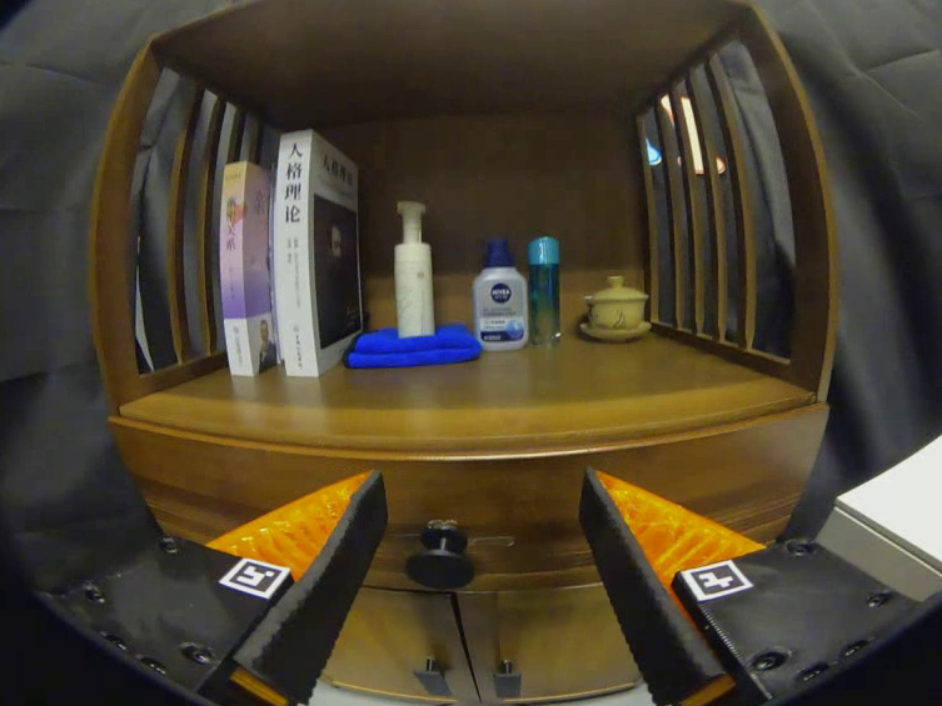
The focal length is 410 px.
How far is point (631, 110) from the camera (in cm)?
50.6
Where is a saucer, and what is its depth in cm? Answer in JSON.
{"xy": [616, 335], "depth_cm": 47.0}
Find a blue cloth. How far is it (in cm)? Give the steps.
Position in the image: (382, 351)
Endpoints: (351, 351), (478, 341)
Size in the image = sqrt((478 - 351)**2 + (351 - 341)**2) = 127 px
Actual size ~ 12.9 cm
Depth = focal length * actual size / size in the image = 410 * 12.9 / 127 = 41.6 cm
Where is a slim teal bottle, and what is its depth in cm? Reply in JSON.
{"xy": [543, 248], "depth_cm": 46.2}
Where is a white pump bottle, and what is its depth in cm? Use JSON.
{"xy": [415, 283], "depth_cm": 45.2}
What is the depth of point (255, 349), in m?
0.354
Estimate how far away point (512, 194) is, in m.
0.552
